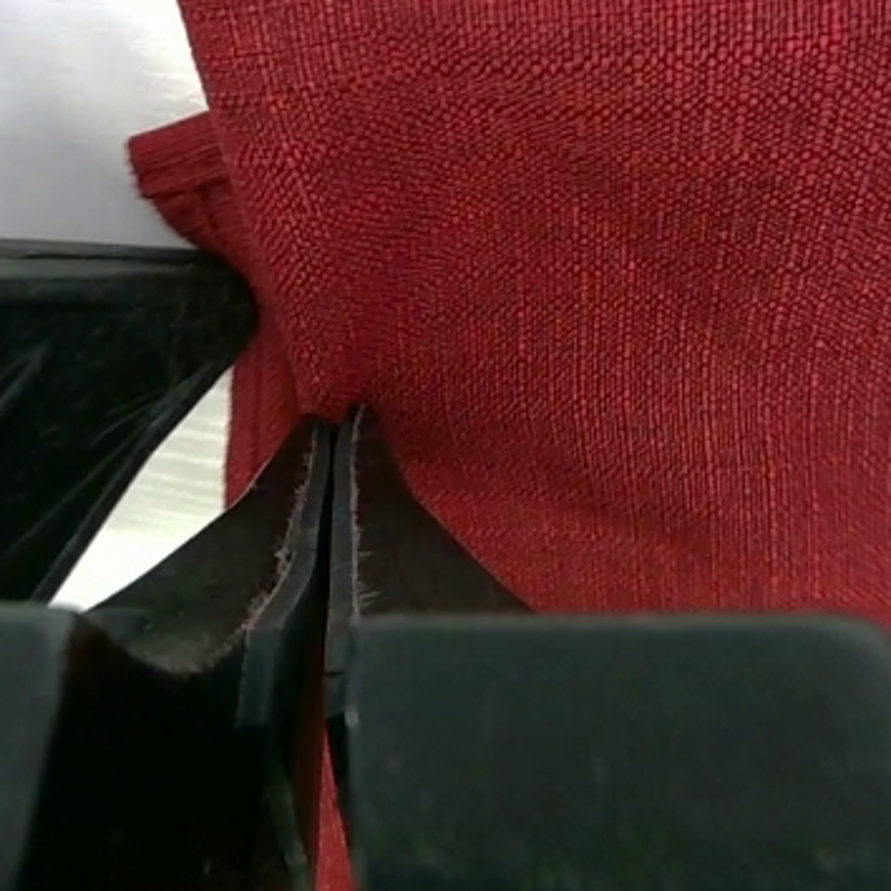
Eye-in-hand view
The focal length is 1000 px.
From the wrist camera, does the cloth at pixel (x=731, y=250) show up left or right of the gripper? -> right
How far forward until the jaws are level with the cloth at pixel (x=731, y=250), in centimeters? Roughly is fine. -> 1
